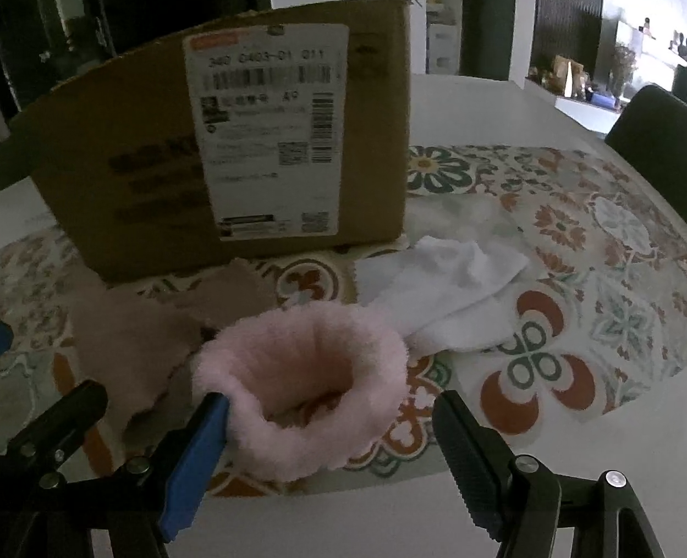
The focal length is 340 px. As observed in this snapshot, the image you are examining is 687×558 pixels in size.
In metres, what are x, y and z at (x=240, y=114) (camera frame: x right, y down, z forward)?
(-0.049, -0.081, 0.145)

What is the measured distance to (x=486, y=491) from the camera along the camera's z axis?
6.0 cm

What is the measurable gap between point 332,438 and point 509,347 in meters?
0.119

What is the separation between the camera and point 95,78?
0.111 m

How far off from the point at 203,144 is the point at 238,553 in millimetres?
196

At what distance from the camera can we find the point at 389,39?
0.412 feet

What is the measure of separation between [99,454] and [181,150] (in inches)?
6.83

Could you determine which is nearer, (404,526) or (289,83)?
(404,526)

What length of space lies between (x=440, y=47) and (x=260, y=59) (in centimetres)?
360.2

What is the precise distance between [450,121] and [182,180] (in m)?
0.332

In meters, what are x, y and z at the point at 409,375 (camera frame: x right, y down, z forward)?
(0.034, 0.048, 0.164)

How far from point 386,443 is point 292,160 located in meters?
0.148

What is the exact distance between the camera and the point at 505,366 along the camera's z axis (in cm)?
16.2

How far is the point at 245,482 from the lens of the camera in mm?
130

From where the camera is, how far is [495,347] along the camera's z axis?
171 millimetres

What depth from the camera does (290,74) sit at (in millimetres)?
134

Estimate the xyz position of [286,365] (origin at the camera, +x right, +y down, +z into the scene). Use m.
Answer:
(-0.023, 0.035, 0.132)

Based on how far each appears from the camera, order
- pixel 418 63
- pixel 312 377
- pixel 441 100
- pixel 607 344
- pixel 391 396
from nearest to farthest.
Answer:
pixel 391 396 < pixel 312 377 < pixel 607 344 < pixel 441 100 < pixel 418 63

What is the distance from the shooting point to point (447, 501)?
12.0 centimetres

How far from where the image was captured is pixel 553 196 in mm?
266

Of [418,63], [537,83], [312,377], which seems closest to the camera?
[312,377]

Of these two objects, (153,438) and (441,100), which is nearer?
(153,438)

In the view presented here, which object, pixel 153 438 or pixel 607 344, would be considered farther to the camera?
pixel 607 344
